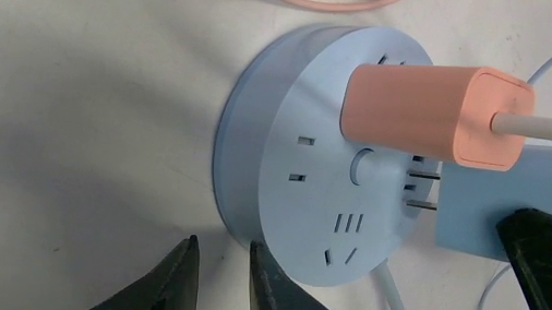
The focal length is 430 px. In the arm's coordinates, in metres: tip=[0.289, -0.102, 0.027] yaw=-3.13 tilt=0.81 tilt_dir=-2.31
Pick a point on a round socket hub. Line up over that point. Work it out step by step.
Round socket hub: pixel (297, 153)
Going straight down, the gripper lands at: (195, 231)
Error right in the picture ~ 0.022 m
Error up in the picture ~ 0.034 m
Picture right, in the arm's axes = (cos(yaw), sin(yaw)) = (cos(-3.13), sin(-3.13)) = (-1.000, -0.012)
Picture up, in the arm's axes = (-sin(yaw), cos(yaw)) = (0.012, -1.000)
Move = error right * picture right + error up * picture up = 0.022 * (-1.000, -0.012) + 0.034 * (0.012, -1.000) = (-0.022, -0.034) m
Target = tip + move = (0.289, -0.102) + (-0.022, -0.034) = (0.267, -0.136) m
Length of the move = sqrt((-0.022)**2 + (-0.034)**2) = 0.040 m
Lined up to begin with (within 0.02 m)? 0.040 >= 0.02, so no
